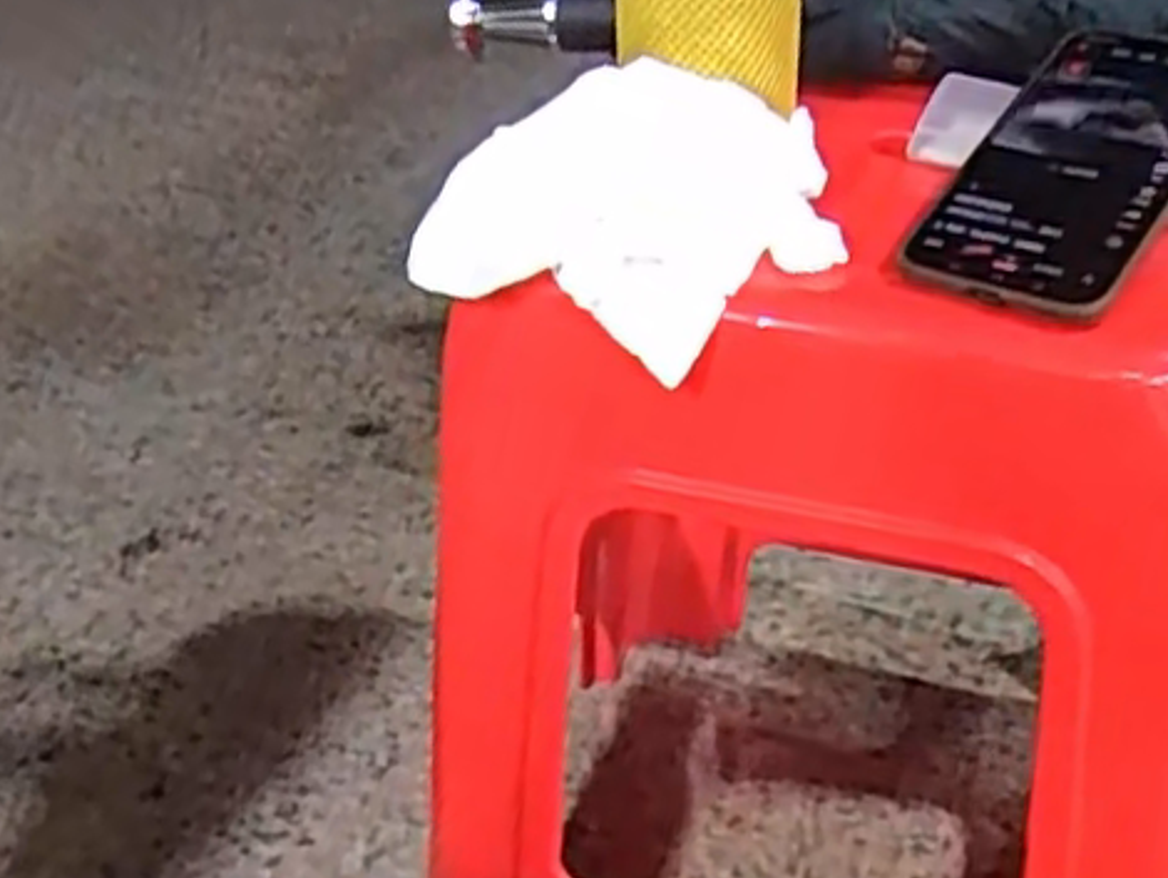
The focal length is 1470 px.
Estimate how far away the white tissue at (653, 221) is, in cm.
56.4
